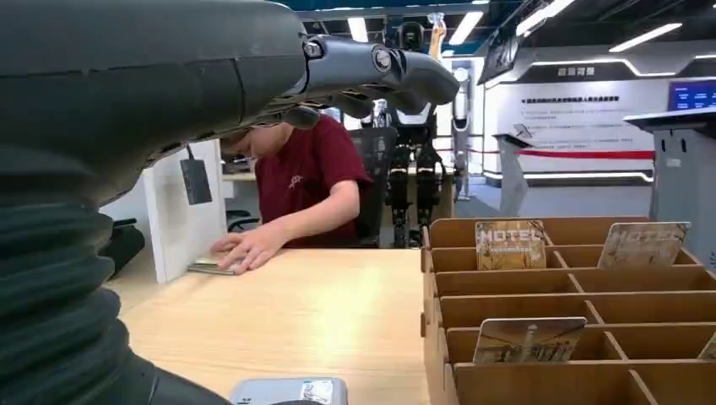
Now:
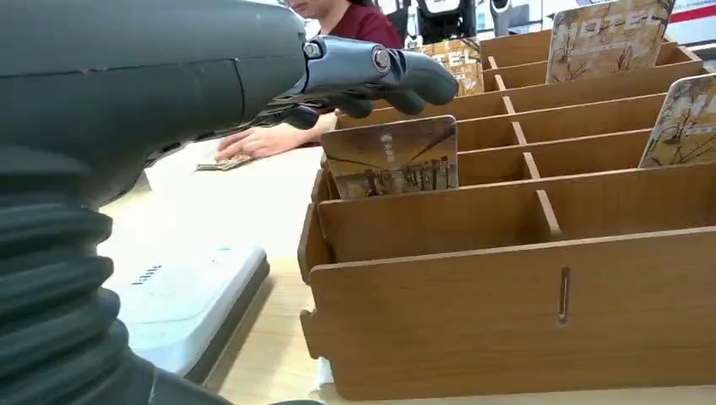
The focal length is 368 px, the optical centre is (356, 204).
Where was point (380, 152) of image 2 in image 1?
[523, 335]
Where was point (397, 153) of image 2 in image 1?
[534, 336]
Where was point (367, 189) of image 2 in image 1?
[498, 357]
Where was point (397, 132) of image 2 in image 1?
[541, 324]
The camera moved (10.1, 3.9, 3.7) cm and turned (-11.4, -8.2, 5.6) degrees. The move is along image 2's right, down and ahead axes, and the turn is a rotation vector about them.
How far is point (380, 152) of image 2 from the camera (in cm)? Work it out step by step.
Match in image 1: (523, 335)
Lens distortion: small
With the camera's turn undone = (523, 335) rotated by (11.4, 8.2, -5.6) degrees = (591, 244)
Parallax in x = 591 - 380 = 211 px
Pixels from centre = 591 - 356 = 235 px
Depth = (focal length * move right - pixels from centre * move ahead) / parallax = (368 * 10.1 - 235 * 3.7) / 211 = (3716.8 - 869.5) / 211 = 2847.3 / 211 = 13.5 cm
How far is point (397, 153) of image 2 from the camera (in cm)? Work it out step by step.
Match in image 1: (534, 336)
Lens distortion: small
With the camera's turn undone = (534, 336) rotated by (11.4, 8.2, -5.6) degrees = (603, 245)
Parallax in x = 603 - 397 = 206 px
Pixels from centre = 603 - 356 = 247 px
Depth = (focal length * move right - pixels from centre * move ahead) / parallax = (368 * 10.1 - 247 * 3.7) / 206 = (3716.8 - 913.9) / 206 = 2802.9 / 206 = 13.6 cm
